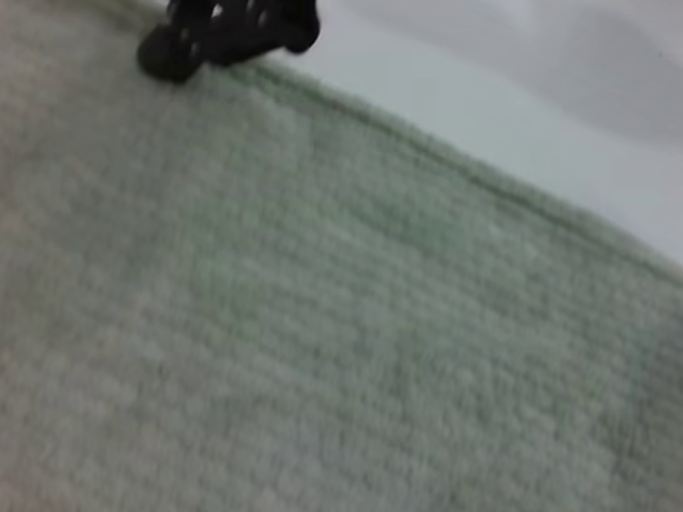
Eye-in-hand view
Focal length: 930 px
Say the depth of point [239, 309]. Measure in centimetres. 33.1
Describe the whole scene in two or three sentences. A pale grey-green cloth with a ribbed texture and a hemmed edge fills most of the view. Beyond its edge is a smooth white surface with soft grey shadows. Part of a black mechanical gripper shows at the top left, and the image is somewhat blurry.
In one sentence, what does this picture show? It shows a blurry close-up of a pale green textured cloth on a white surface, with part of a black gripper at the top edge.
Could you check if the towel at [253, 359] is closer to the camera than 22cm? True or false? False
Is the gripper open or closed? It's unclear; only part of it is visible.
